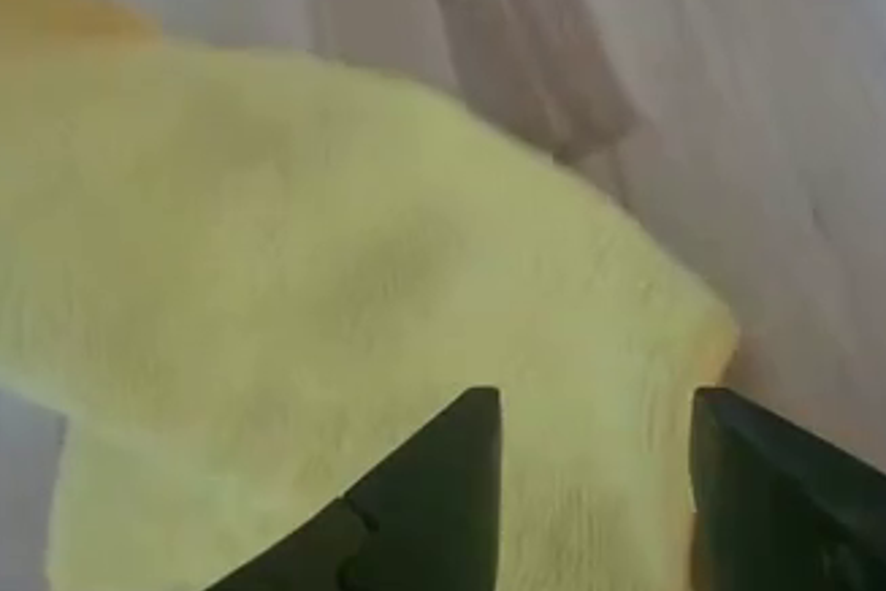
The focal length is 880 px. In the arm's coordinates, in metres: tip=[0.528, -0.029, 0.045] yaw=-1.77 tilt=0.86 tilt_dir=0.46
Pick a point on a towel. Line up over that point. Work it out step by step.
Towel: at (223, 245)
Spot straight below the gripper: (746, 448)
Offset right in the image: about -0.088 m
Offset up in the image: about 0.041 m
Image right, in the arm's axes = (cos(yaw), sin(yaw)) = (cos(-1.77), sin(-1.77)) = (-0.198, -0.980)
Image up, in the arm's axes = (-sin(yaw), cos(yaw)) = (0.980, -0.198)
Move = offset right * image right + offset up * image up = -0.088 * (-0.198, -0.980) + 0.041 * (0.980, -0.198) = (0.058, 0.078) m
Goal = tip + move = (0.528, -0.029) + (0.058, 0.078) = (0.586, 0.049) m
Length of the move = sqrt(0.058^2 + 0.078^2) = 0.097 m
Already lined up (within 0.02 m)? 0.097 >= 0.02, so no
